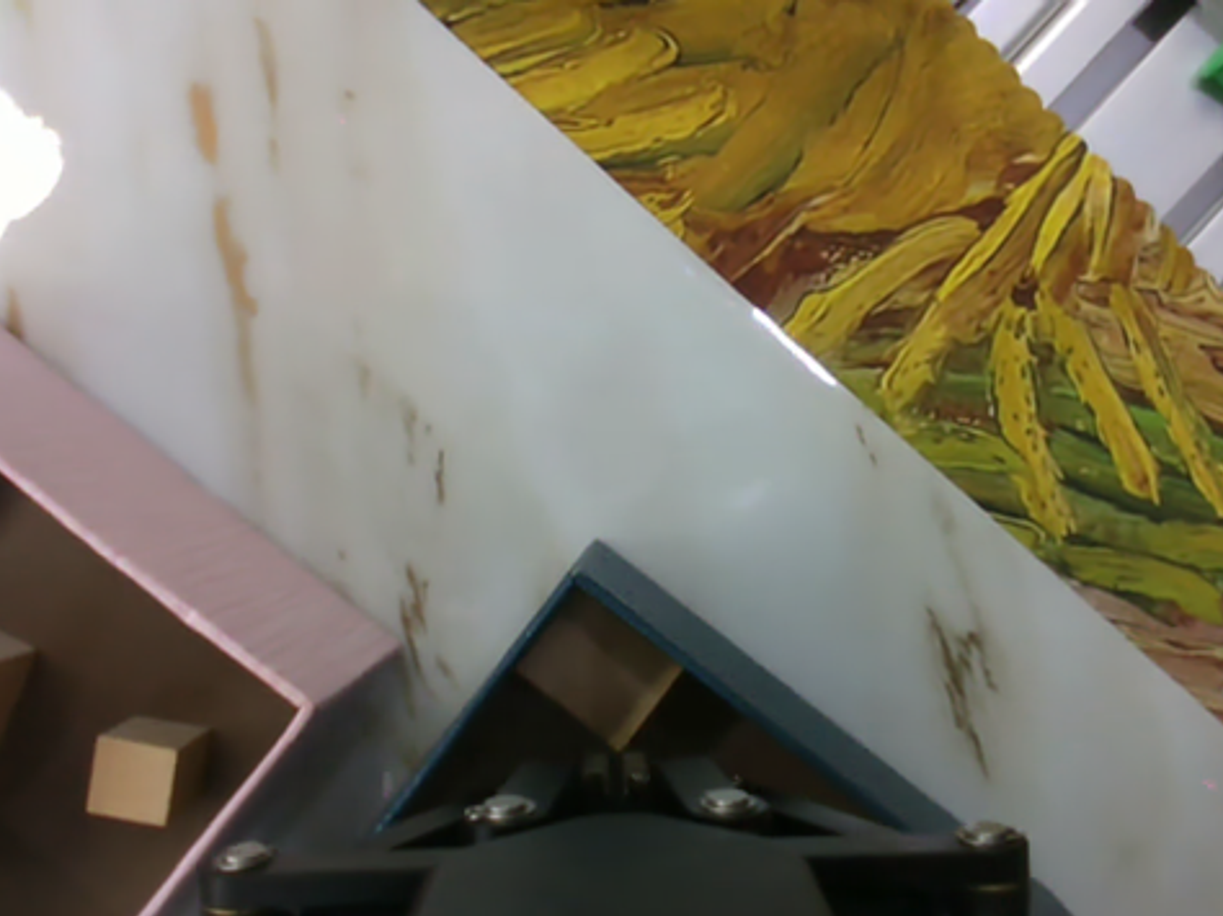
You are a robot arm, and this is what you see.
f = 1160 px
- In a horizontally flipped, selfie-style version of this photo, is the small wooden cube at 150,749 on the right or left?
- right
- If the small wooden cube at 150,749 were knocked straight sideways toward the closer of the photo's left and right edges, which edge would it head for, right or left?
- left
